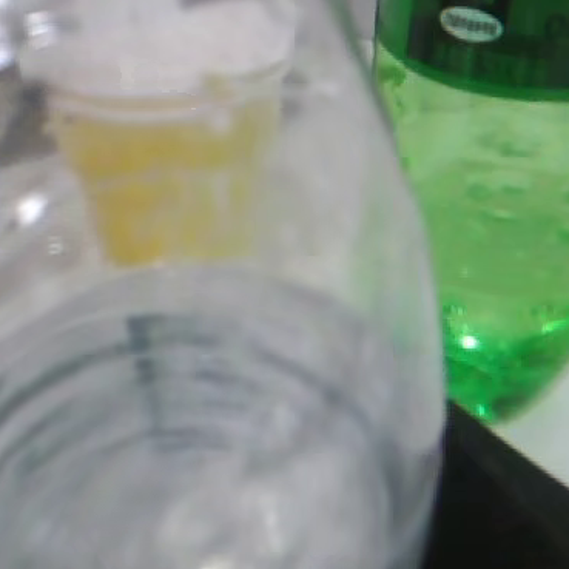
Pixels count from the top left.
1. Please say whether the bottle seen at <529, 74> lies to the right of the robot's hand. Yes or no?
Yes
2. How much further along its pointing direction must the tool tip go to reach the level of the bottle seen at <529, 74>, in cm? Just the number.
2.6
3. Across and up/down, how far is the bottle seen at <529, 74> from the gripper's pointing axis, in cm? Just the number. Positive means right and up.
[5.5, 5.6]
